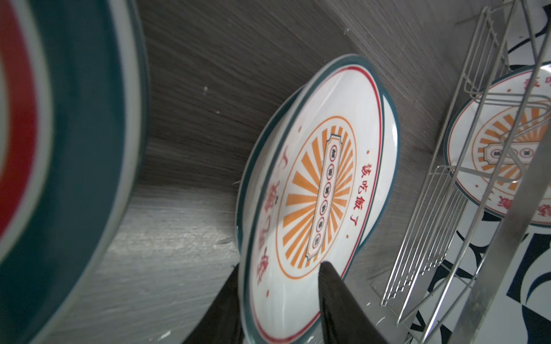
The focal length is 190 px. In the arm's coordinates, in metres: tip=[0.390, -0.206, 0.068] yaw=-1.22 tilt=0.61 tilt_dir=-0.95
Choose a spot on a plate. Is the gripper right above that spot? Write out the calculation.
Plate: pixel (494, 124)
Where the gripper would land: (266, 256)
Gap right in the image ≈ 0.334 m
Gap up in the image ≈ 0.045 m
Image right, in the arm's axes = (cos(yaw), sin(yaw)) = (cos(-1.22), sin(-1.22)) = (0.344, -0.939)
Image up, in the arm's axes = (-sin(yaw), cos(yaw)) = (0.939, 0.344)
Move = gap right * image right + gap up * image up = 0.334 * (0.344, -0.939) + 0.045 * (0.939, 0.344) = (0.157, -0.298) m
Goal = tip + move = (0.390, -0.206) + (0.157, -0.298) = (0.547, -0.504) m
Distance to move = sqrt(0.157^2 + (-0.298)^2) = 0.337 m
Lined up (within 0.02 m)? 0.337 >= 0.02, so no
